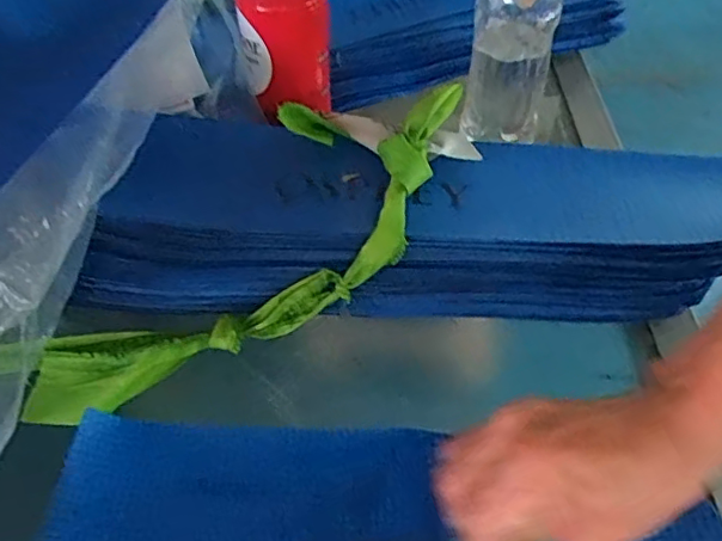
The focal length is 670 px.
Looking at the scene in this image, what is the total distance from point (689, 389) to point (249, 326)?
0.831ft

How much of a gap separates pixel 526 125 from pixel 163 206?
0.288m

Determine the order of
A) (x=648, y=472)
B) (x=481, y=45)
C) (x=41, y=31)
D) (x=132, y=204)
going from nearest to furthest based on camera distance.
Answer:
(x=648, y=472) < (x=132, y=204) < (x=481, y=45) < (x=41, y=31)

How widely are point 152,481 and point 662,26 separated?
192.1 cm

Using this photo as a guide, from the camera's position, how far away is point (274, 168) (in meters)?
0.435

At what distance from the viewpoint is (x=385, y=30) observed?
0.630 metres

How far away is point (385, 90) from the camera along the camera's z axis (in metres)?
0.616

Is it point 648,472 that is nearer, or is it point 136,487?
point 648,472

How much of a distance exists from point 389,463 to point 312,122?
22.4cm

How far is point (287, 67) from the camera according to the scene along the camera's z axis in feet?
1.557

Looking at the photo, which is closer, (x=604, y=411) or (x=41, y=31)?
(x=604, y=411)

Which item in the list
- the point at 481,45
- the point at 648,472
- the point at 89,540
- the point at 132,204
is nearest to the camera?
the point at 648,472

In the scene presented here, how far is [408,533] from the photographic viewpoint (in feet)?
1.155

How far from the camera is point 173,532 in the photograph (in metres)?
0.356

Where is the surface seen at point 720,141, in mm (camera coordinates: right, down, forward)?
(914, -329, 1734)

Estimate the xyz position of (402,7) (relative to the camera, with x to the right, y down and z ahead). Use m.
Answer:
(0.041, -0.262, 0.671)

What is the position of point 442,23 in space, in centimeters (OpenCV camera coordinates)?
(7.6, -23.1, 62.8)

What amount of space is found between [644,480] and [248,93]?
0.369 m

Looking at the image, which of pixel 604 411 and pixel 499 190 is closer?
pixel 604 411

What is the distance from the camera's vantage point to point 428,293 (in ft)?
1.423

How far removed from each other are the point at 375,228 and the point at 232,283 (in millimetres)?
108

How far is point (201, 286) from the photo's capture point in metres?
0.437

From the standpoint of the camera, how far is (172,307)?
0.452m
